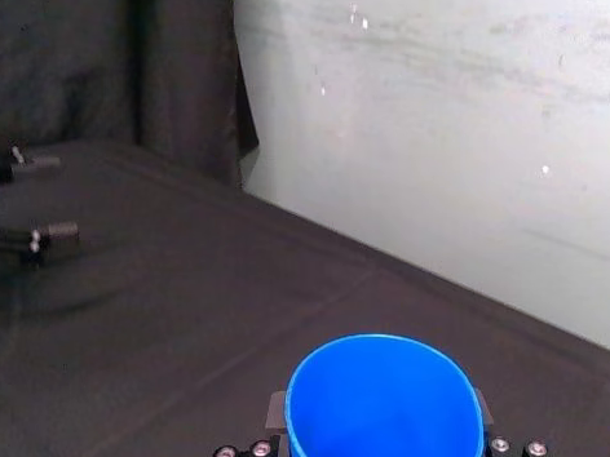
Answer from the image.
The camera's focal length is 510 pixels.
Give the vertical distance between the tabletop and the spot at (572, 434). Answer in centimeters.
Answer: 0.0 cm.
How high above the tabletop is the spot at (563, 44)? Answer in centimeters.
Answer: 18.9 cm.
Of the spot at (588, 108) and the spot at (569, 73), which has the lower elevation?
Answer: The spot at (588, 108).
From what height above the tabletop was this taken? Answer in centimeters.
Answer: 25.6 cm.
